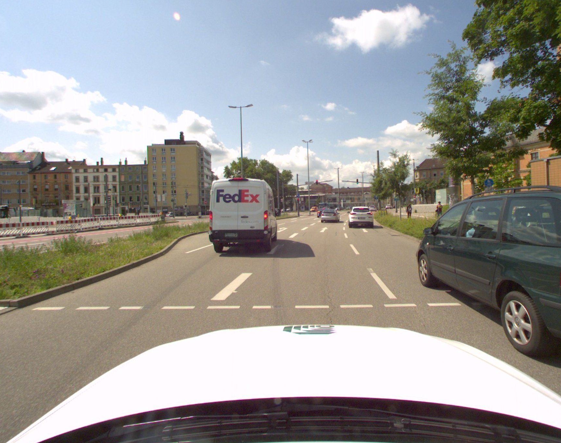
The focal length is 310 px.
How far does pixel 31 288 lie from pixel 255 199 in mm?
5782

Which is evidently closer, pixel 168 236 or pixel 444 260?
pixel 444 260

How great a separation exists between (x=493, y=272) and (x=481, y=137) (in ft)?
24.8

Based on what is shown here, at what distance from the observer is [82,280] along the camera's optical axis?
6751mm

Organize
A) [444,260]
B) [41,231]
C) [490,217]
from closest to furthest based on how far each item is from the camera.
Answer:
[490,217]
[444,260]
[41,231]

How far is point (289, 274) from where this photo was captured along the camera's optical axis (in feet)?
24.7

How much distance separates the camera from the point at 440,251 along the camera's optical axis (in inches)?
198

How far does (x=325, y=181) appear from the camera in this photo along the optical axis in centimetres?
5340

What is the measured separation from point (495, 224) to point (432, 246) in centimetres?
123

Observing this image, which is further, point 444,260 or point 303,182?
point 303,182

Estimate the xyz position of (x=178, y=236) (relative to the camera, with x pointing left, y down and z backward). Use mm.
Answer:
(5071, 693, -16299)

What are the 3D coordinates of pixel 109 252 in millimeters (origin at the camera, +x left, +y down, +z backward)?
(5643, 1002, -11001)

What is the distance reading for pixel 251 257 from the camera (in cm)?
1009

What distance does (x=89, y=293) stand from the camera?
20.2 ft

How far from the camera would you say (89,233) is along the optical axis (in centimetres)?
2623

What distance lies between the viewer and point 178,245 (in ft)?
45.2

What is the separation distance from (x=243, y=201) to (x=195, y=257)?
232 cm

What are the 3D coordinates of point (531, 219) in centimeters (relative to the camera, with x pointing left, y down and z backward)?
(-265, -2, -312)

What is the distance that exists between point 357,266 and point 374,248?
3.82 m

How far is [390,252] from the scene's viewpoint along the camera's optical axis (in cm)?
1047

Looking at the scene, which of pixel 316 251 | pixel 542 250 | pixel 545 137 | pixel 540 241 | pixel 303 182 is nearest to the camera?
pixel 542 250

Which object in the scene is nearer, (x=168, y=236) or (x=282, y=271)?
(x=282, y=271)

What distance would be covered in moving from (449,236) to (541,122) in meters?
14.0
